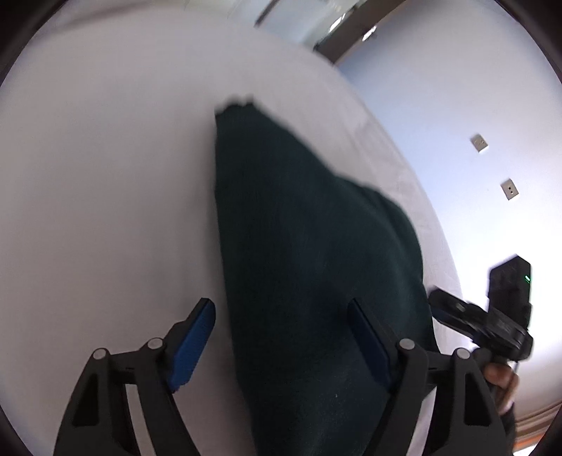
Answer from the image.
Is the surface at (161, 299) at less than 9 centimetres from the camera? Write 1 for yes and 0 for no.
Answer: 0
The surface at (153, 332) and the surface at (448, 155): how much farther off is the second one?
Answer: 78.8 centimetres
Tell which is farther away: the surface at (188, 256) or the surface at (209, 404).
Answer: The surface at (188, 256)
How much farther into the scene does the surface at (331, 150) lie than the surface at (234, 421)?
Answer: 19.5 centimetres
